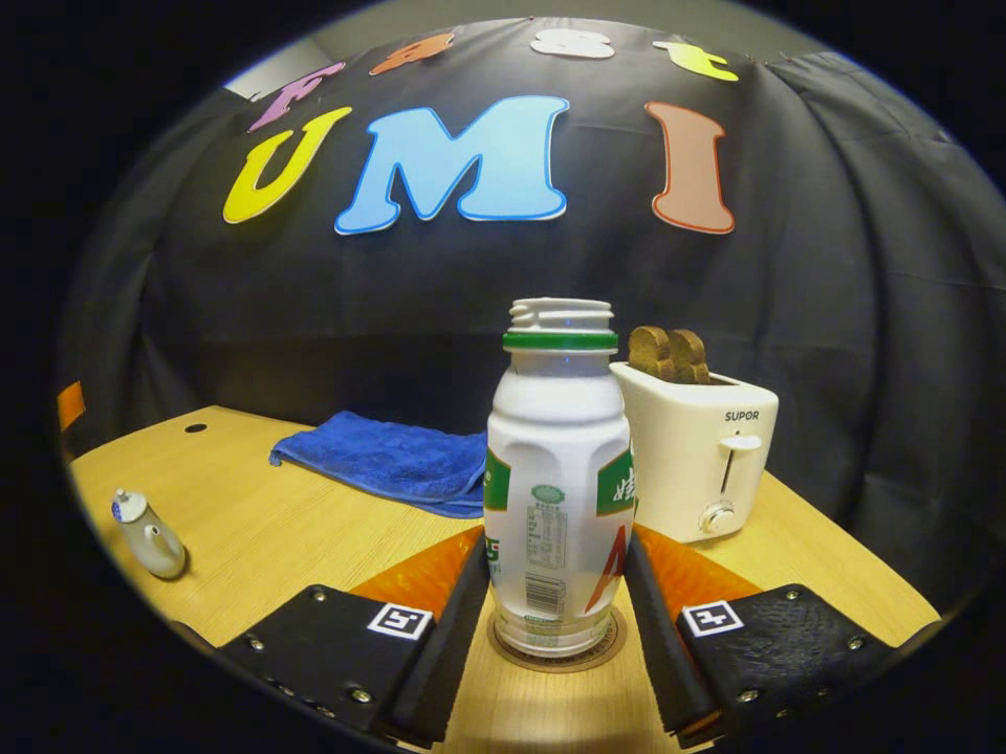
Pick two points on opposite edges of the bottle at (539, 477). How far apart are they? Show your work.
Actual size ≈ 4.7 cm
Edges: (484, 477), (634, 477)
Size in the image = 634 - 484 = 150 px
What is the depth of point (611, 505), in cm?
9.6
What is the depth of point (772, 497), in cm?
33.0
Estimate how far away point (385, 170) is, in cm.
35.8
